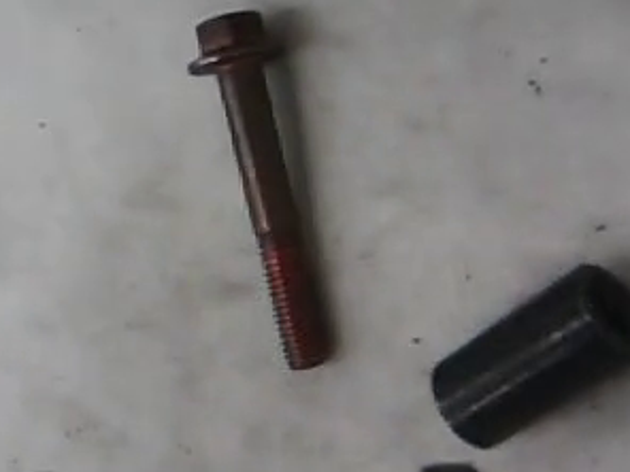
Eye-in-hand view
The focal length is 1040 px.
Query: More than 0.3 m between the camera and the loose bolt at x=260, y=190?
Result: no
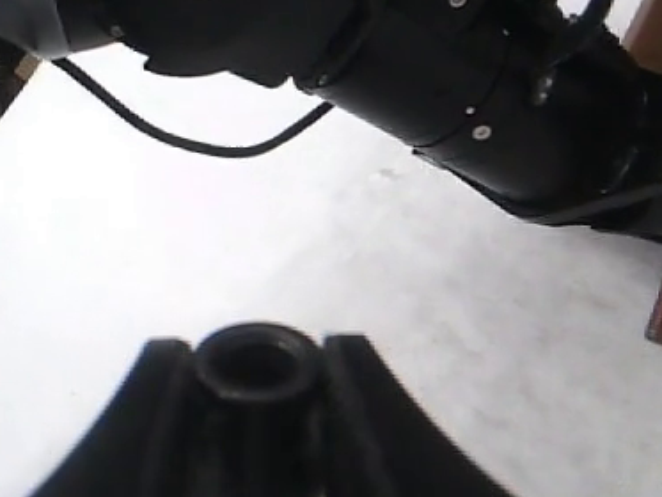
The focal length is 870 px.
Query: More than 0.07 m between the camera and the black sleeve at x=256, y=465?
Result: yes
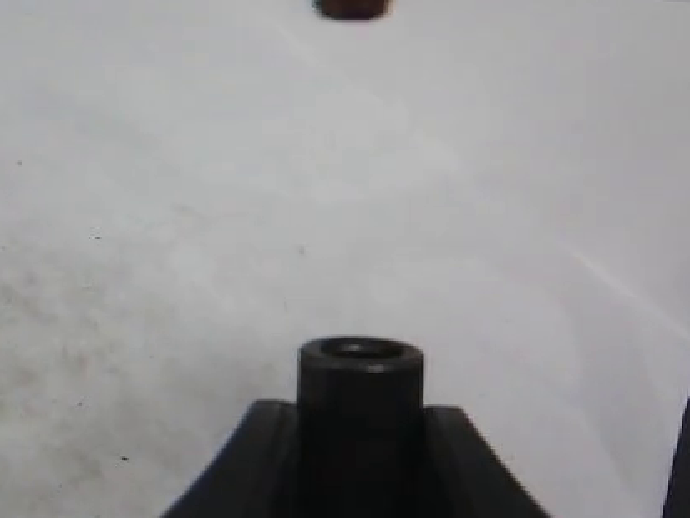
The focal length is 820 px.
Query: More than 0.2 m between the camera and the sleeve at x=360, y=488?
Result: no
